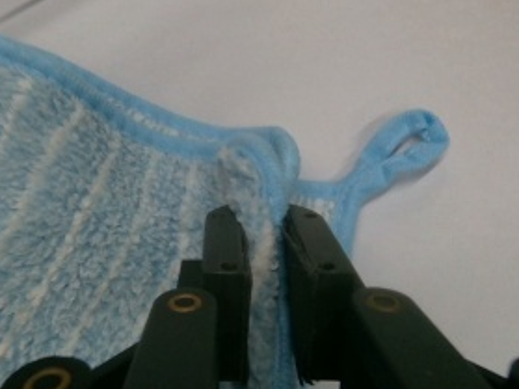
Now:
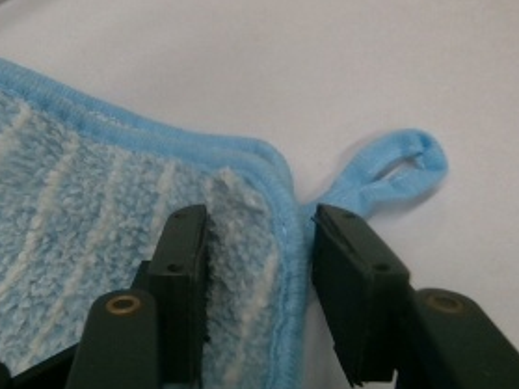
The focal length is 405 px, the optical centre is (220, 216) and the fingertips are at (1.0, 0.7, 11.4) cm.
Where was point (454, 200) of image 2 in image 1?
[458, 167]
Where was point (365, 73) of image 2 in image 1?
[383, 61]
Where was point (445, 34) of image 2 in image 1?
[451, 28]
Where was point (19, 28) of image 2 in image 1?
[59, 26]
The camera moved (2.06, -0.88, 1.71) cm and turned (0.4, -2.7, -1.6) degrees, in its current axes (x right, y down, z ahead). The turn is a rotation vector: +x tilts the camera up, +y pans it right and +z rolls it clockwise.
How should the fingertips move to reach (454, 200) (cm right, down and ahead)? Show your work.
Match in image 1: (458, 167)
Lens distortion: small
With the camera's turn undone = (458, 167) rotated by (-0.4, 2.7, 1.6) degrees = (486, 176)
Disparity in x = 486 - 454 = 32 px
Pixels from centre = 486 - 220 = 266 px
Depth = (focal length * move right - pixels from centre * move ahead) / disparity = (405 * 2.06 - 266 * 1.71) / 32 = (834.3 - 454.86) / 32 = 379.44 / 32 = 11.9 cm
Right of the camera = (x - centre x) * depth / focal length = (454 - 220) * 11.9 / 405 = 6.9 cm
Down from the camera = (y - centre y) * depth / focal length = (200 - 216) * 11.9 / 405 = -0.5 cm
From the fingertips = (right, down, depth) - fingertips = (6.9, -0.5, 11.9) - (1.0, 0.7, 11.4) = (5.9, -1.2, 0.5) cm
If I closed now, would that point be between the fingertips? no
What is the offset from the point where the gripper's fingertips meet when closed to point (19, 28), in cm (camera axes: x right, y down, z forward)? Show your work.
Match in image 1: (59, 26)
Lens distortion: small
With the camera's turn undone = (59, 26) rotated by (-0.4, 2.7, 1.6) degrees = (86, 29)
Disparity in x = 86 - 19 = 67 px
Pixels from centre = 86 - 220 = -134 px
Depth = (focal length * move right - pixels from centre * move ahead) / disparity = (405 * 2.06 - (-134) * 1.71) / 67 = (834.3 - (-229.14)) / 67 = 1063.44 / 67 = 15.9 cm
Right of the camera = (x - centre x) * depth / focal length = (19 - 220) * 15.9 / 405 = -7.9 cm
Down from the camera = (y - centre y) * depth / focal length = (28 - 216) * 15.9 / 405 = -7.4 cm
From the fingertips = (right, down, depth) - fingertips = (-7.9, -7.4, 15.9) - (1.0, 0.7, 11.4) = (-8.9, -8.1, 4.5) cm
If I closed now, would that point be between the fingertips? no
